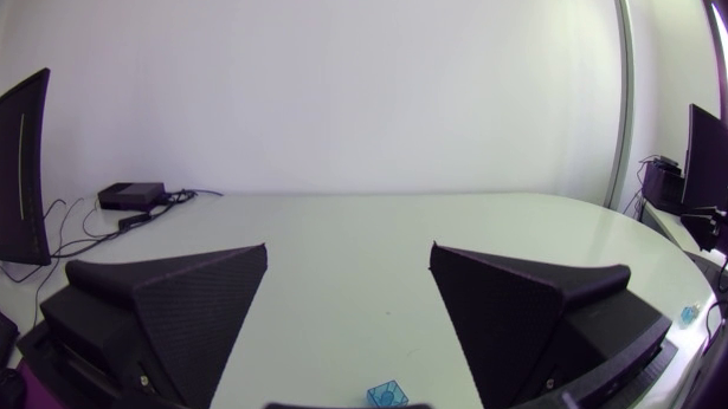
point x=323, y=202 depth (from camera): 74.6 cm.
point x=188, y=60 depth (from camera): 58.9 cm.
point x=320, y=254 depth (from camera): 50.5 cm.
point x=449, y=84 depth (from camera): 72.6 cm.
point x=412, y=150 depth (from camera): 79.2 cm.
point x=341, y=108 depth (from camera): 71.8 cm.
